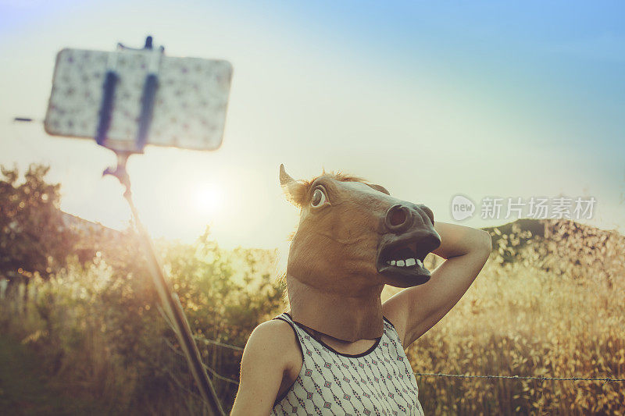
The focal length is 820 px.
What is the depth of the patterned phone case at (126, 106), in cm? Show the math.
Opposite edges: (50, 89), (227, 115)
Real size ~ 13.9 cm
Apparent size = sqrt((227 - 50)**2 + (115 - 89)**2) = 179 px
Distance from the camera = focal length * real size / apparent size = 820 * 13.9 / 179 = 63.7 cm
